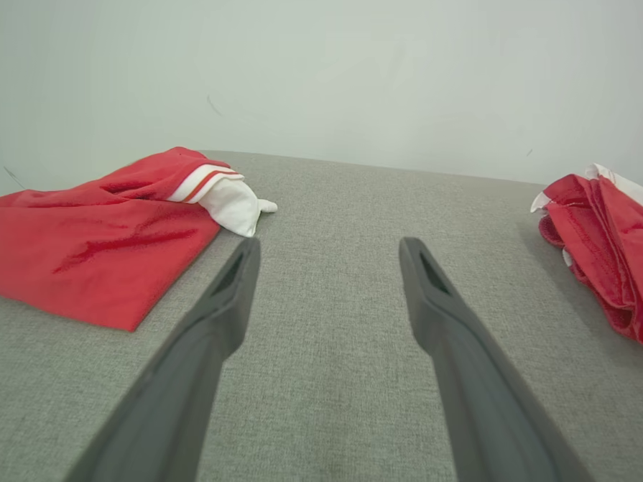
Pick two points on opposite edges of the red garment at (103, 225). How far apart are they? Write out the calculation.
True size ≈ 14.5 cm
Edges: (9, 194), (196, 256)
Size in pixels = √((196 - 9)² + (256 - 194)²) = 197 px
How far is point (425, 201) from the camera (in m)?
0.36
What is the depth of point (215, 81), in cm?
58.3
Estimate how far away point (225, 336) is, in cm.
8.2
